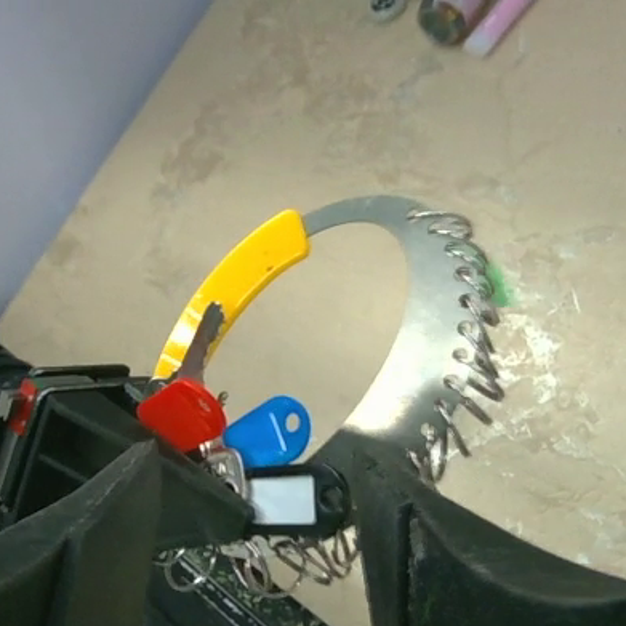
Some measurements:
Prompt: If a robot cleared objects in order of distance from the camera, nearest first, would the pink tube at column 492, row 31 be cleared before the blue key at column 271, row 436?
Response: no

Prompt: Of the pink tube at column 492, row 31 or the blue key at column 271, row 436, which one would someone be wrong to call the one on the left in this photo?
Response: the pink tube

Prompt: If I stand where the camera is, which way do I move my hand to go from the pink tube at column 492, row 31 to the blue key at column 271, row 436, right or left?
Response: left

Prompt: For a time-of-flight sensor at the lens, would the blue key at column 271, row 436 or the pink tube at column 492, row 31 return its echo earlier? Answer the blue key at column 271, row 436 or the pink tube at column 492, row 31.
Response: the blue key

